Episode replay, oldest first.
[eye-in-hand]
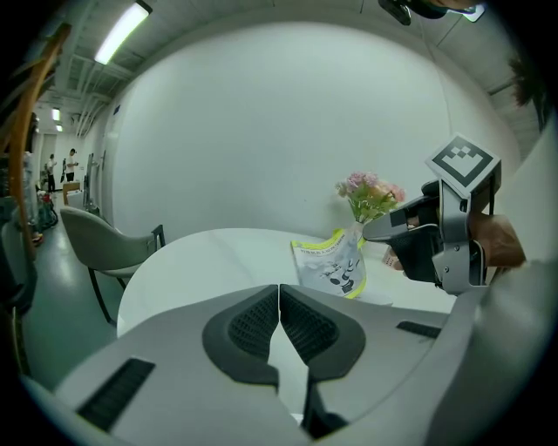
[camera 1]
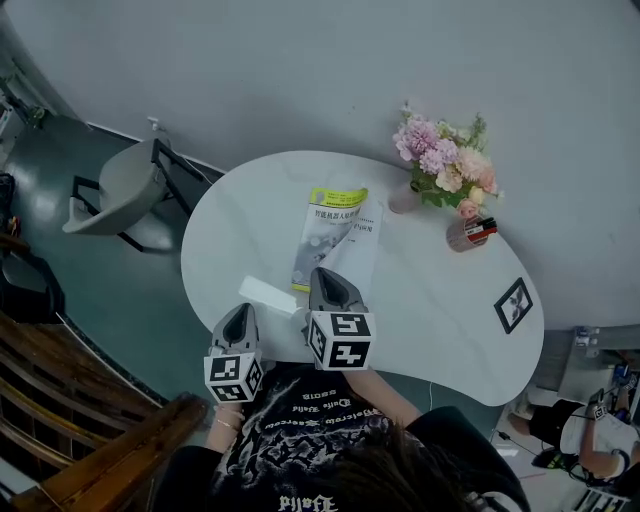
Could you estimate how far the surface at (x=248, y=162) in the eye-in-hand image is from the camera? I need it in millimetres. Somewhere near 591 millimetres.
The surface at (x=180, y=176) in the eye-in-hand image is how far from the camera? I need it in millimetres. 682 millimetres or so.
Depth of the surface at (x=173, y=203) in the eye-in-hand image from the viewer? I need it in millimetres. 731 millimetres, roughly.
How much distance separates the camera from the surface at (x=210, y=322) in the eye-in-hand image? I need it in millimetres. That's 42 millimetres.
